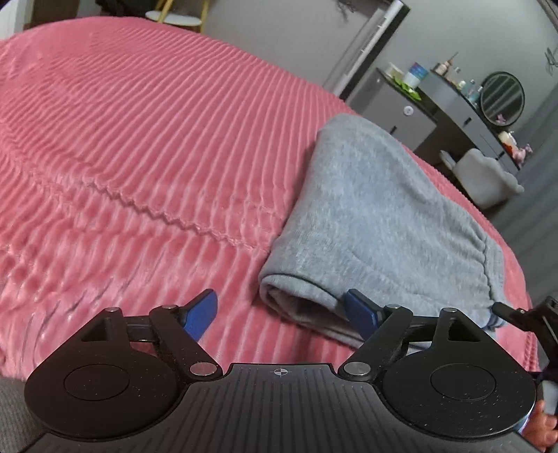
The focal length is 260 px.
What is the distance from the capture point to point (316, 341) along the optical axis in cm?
18.3

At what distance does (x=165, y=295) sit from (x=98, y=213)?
0.260 feet

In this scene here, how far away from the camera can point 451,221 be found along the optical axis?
25.9cm

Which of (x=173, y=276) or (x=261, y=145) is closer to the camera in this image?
(x=173, y=276)

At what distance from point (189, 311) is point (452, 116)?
5.796ft

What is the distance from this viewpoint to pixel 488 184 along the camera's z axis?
1.231 meters

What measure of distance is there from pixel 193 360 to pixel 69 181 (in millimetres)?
180

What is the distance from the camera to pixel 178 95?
277 millimetres

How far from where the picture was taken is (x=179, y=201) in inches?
7.65

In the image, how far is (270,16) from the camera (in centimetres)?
138.9

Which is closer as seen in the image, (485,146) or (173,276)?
(173,276)

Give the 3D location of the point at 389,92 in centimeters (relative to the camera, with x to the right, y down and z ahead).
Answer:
(63.0, -80.5, 127.2)

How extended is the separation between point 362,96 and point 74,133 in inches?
64.52

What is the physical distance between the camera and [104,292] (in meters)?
0.131

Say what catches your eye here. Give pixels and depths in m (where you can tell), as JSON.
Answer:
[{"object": "pink bedspread", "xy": [140, 139], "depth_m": 0.210}, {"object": "folded grey pants", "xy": [380, 223]}]

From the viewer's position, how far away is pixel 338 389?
5.4cm

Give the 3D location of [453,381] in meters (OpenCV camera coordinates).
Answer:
(0.045, 0.039, 0.048)

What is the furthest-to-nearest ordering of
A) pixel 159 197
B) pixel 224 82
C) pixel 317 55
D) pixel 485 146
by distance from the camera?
pixel 317 55, pixel 485 146, pixel 224 82, pixel 159 197
